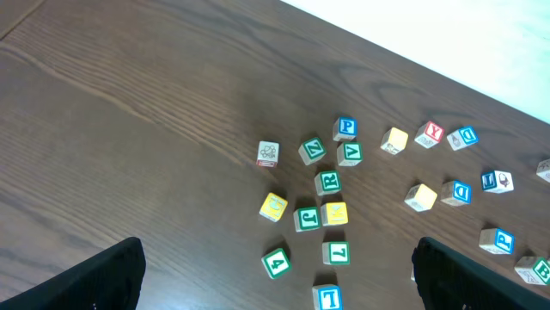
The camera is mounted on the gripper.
How far into the scene is the blue-edged cube @ (327, 295), counting from the camera? Give it in cm.
It's about 36.8 centimetres away.
I'm aiming for the blue-edged cube @ (327, 295): left or right from here?
Right!
Tool frame: the blue-edged cube @ (327, 295)'s up/down offset from the tool axis? Give it in cm.
Should be 25.6 centimetres down.
